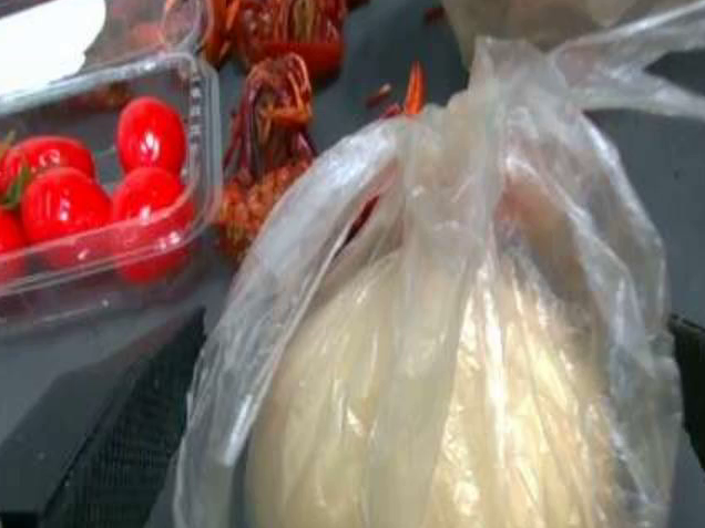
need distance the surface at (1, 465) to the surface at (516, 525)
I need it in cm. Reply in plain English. Straight-line distance, the surface at (1, 465) to the surface at (516, 525): 7.5 centimeters.
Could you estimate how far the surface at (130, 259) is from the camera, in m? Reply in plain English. In camera coordinates, the surface at (130, 259) has a depth of 0.174 meters.
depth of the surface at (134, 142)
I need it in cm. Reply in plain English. Measured from the camera, the surface at (134, 142) is 21.4 centimeters away.
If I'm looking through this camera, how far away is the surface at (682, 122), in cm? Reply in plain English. Seen from the camera, the surface at (682, 122) lies at a depth of 21.3 centimeters.
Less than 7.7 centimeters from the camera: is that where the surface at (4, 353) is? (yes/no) no
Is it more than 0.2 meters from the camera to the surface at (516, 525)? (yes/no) no
